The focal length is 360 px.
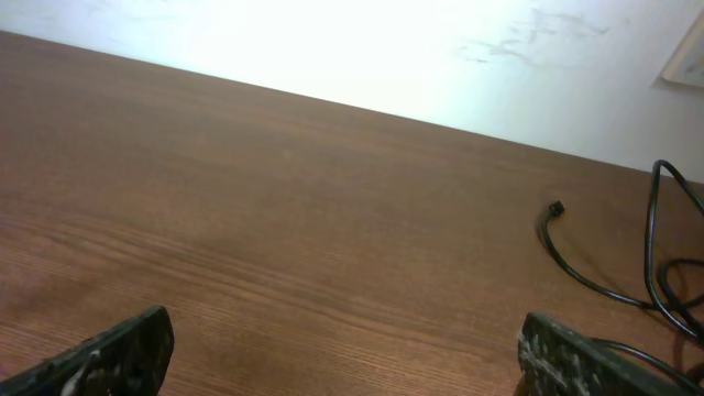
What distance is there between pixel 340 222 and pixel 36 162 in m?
0.334

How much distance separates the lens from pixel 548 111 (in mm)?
566

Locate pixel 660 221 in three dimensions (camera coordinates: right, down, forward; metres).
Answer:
(0.414, 0.033, 0.469)

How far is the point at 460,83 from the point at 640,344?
414 millimetres

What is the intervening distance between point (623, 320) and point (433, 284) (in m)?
0.176

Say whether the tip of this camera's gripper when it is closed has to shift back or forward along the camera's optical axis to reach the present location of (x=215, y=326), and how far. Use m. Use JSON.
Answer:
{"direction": "forward", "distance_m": 0.166}

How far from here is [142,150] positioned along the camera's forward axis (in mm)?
426

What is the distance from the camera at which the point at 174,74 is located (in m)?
0.623

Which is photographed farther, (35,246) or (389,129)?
(389,129)

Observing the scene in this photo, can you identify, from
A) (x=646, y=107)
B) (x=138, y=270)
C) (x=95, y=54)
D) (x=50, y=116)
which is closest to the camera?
(x=138, y=270)

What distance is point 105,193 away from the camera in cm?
35.7

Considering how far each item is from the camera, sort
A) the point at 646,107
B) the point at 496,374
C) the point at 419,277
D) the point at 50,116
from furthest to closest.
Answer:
the point at 646,107 → the point at 50,116 → the point at 419,277 → the point at 496,374

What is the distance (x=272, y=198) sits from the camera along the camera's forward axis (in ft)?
1.277

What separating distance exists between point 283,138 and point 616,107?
0.508 m

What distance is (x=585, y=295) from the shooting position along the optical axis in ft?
1.117

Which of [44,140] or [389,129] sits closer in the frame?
[44,140]

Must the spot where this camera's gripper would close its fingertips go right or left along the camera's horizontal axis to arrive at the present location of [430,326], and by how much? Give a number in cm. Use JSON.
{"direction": "right", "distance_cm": 6.7}

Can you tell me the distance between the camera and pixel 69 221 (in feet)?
1.052

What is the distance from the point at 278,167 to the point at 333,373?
26.0 centimetres

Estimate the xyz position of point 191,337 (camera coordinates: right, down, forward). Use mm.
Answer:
(-111, 100, 252)

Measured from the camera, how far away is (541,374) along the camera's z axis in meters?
0.084

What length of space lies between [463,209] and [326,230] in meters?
0.172

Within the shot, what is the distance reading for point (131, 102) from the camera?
0.519 meters

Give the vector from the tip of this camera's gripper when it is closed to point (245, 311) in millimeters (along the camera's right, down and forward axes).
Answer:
(-79, 54, 179)

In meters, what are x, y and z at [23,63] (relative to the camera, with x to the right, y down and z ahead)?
(-0.525, -0.216, 0.572)

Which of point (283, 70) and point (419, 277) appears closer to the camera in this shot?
point (419, 277)

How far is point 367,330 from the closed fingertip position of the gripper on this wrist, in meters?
0.195
